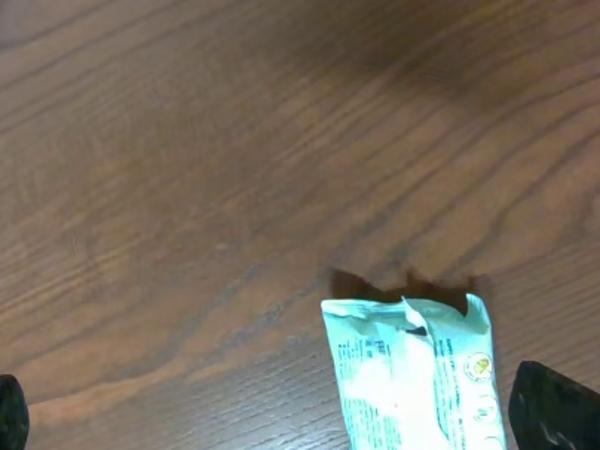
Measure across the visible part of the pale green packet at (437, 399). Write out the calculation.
Physical size: about 6.8 cm
Opposite edges: (343, 413), (494, 391)
Apparent size = sqrt((494 - 343)^2 + (413 - 391)^2) = 153 px
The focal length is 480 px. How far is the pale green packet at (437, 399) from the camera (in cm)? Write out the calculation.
Distance from the camera = focal length * physical size / apparent size = 480 * 6.8 / 153 = 21.3 cm
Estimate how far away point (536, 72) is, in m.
0.23
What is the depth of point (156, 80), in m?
0.29
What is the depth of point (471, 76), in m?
0.24
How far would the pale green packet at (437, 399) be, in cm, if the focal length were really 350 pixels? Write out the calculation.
Distance from the camera = focal length * physical size / apparent size = 350 * 6.8 / 153 = 15.6 cm
